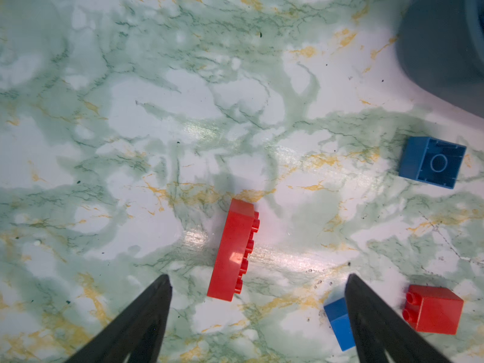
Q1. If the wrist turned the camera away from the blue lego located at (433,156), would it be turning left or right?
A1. left

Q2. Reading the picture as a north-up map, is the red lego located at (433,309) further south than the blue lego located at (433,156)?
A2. yes

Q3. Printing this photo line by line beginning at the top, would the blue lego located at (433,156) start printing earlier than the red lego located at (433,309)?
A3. yes

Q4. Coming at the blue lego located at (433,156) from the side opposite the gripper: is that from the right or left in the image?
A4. right

